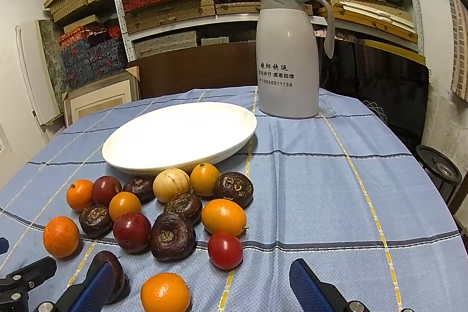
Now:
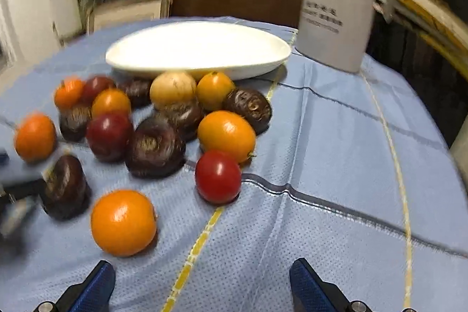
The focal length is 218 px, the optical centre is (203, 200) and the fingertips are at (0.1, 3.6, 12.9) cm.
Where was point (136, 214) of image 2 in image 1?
[175, 289]
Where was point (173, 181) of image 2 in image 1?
[191, 260]
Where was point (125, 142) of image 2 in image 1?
[147, 237]
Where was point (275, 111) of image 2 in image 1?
[255, 184]
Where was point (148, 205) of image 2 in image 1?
[182, 281]
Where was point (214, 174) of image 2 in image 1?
[222, 249]
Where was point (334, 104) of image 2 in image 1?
[302, 158]
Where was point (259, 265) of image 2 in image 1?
[269, 303]
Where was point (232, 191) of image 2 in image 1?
[238, 258]
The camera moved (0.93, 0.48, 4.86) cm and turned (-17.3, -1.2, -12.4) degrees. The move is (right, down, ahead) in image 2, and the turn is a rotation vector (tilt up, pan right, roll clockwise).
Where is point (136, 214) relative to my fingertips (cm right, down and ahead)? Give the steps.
Match in image 1: (175, 289)
Lens distortion: small
Corrected for the turn = (175, 289) rotated by (17.3, 1.2, 12.4) degrees = (171, 212)
Disparity in x = 171 − 136 = 35 px
Pixels from centre = 171 − 203 = -32 px
Depth = (focal length × move right − pixels from centre × move ahead) ÷ disparity = (218 × 0.93 − (-32) × 4.86) ÷ 35 = (202.74 − (-155.52)) ÷ 35 = 358.26 ÷ 35 = 10.2 cm
Right of the camera = (x − centre x) × depth ÷ focal length = (136 − 203) × 10.2 ÷ 218 = -3.1 cm
Down from the camera = (y − centre y) × depth ÷ focal length = (214 − 200) × 10.2 ÷ 218 = 0.7 cm
From the fingertips = (right, down, depth) − fingertips = (-3.1, 0.7, 10.2) − (0.1, 3.6, 12.9) = (-3.2, -2.9, -2.7) cm
Between the fingers? no
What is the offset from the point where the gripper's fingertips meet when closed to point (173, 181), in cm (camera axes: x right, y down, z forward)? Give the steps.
Match in image 1: (191, 260)
Lens distortion: small
Corrected for the turn = (191, 260) rotated by (17.3, 1.2, 12.4) degrees = (191, 190)
Disparity in x = 191 − 173 = 18 px
Pixels from centre = 191 − 203 = -12 px
Depth = (focal length × move right − pixels from centre × move ahead) ÷ disparity = (218 × 0.93 − (-12) × 4.86) ÷ 18 = (202.74 − (-58.32)) ÷ 18 = 261.06 ÷ 18 = 14.5 cm
Right of the camera = (x − centre x) × depth ÷ focal length = (173 − 203) × 14.5 ÷ 218 = -2.0 cm
Down from the camera = (y − centre y) × depth ÷ focal length = (181 − 200) × 14.5 ÷ 218 = -1.3 cm
From the fingertips = (right, down, depth) − fingertips = (-2.0, -1.3, 14.5) − (0.1, 3.6, 12.9) = (-2.1, -4.9, 1.6) cm
Between the fingers? no
